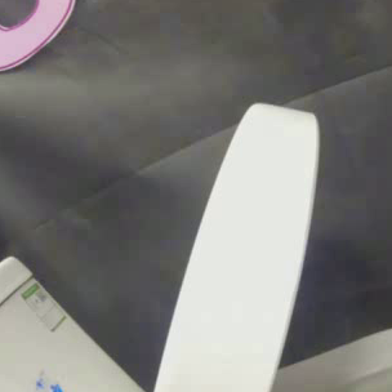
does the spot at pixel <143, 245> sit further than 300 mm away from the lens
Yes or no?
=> Yes
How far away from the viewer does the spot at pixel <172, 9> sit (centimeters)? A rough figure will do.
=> Roughly 53 cm
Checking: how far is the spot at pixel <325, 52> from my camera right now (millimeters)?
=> Roughly 512 mm
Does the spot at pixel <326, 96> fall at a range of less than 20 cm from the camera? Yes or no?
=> No
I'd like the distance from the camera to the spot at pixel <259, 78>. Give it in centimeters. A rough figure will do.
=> Roughly 53 cm
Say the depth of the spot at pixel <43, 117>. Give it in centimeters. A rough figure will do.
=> Roughly 58 cm
